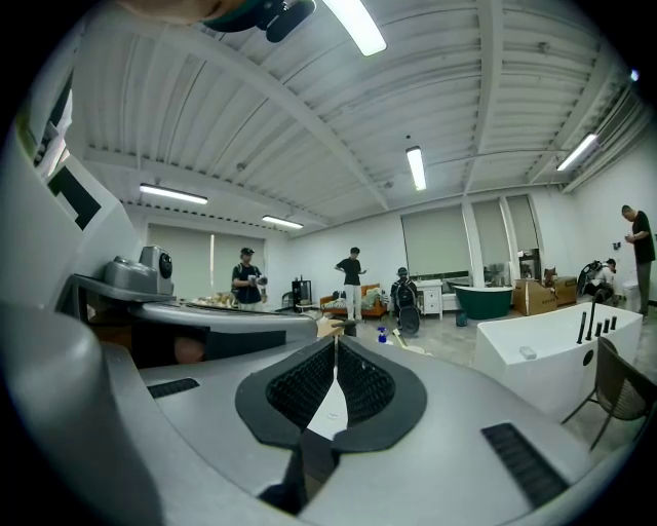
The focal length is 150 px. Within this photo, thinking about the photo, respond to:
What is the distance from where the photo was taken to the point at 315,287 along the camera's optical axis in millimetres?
4963

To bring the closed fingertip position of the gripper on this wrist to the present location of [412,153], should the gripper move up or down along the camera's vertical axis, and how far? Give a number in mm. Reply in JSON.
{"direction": "up", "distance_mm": 1387}

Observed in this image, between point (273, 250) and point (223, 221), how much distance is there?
1.821m

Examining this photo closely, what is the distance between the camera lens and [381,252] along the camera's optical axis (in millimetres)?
3982

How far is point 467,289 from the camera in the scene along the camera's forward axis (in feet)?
7.882

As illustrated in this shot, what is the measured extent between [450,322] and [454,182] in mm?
2905

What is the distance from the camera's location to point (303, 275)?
522.9 cm

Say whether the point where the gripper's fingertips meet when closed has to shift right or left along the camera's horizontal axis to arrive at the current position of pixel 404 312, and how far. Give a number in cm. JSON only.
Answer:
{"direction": "right", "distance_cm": 120.8}

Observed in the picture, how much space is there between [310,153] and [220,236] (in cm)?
363.1

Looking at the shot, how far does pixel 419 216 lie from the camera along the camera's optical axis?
3.537 metres

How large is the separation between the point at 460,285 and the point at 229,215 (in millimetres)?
6084

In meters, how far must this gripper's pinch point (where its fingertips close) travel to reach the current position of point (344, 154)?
2.277

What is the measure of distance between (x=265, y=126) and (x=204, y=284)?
13.332 ft

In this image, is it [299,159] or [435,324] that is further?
[435,324]

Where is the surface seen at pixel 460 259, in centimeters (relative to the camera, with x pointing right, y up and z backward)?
(293.1, 4.5, -301.5)

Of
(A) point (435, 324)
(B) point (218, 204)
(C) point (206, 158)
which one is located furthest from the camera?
(B) point (218, 204)

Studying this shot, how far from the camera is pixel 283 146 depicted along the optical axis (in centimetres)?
175.1

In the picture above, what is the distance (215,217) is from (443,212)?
5974 millimetres

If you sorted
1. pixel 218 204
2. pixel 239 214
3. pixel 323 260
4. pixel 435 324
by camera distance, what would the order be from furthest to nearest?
pixel 323 260 → pixel 239 214 → pixel 218 204 → pixel 435 324

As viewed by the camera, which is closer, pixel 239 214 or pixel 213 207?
pixel 213 207

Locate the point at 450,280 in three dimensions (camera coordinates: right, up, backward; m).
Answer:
(2.749, -0.466, -3.160)

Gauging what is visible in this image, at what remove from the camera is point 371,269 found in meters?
4.096

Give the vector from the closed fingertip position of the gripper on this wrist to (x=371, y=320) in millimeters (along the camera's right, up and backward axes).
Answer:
(850, -1286, -3249)

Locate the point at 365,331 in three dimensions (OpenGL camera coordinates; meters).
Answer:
(0.601, -1.323, -2.748)

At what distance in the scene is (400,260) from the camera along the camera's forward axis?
12.211 ft

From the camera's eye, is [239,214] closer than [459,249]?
No

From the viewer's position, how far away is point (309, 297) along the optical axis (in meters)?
4.808
